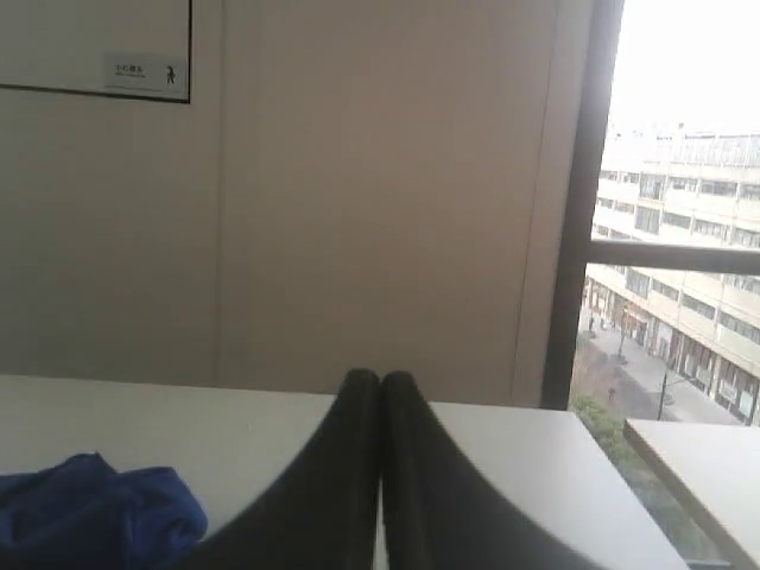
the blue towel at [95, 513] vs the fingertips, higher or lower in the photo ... Lower
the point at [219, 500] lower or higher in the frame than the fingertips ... Lower
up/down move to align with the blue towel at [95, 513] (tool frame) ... Down: 21.8 cm
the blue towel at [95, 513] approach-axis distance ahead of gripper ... 20.4 cm
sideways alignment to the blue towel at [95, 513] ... Left: 18.2 cm
